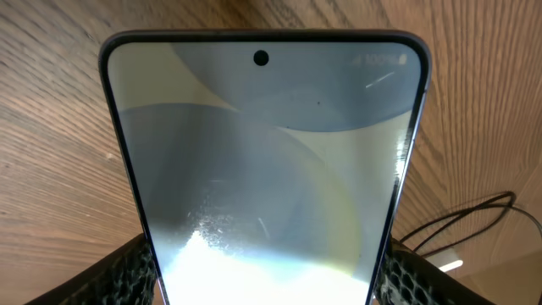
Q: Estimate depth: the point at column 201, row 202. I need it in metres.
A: ~0.080 m
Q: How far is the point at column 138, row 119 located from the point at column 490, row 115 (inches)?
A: ~10.5 in
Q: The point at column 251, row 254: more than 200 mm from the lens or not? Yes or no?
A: no
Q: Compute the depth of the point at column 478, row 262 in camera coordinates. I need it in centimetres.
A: ~67.7 cm
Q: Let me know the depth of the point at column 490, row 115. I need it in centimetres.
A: ~22.6 cm
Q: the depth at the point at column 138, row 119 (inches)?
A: ~2.8 in
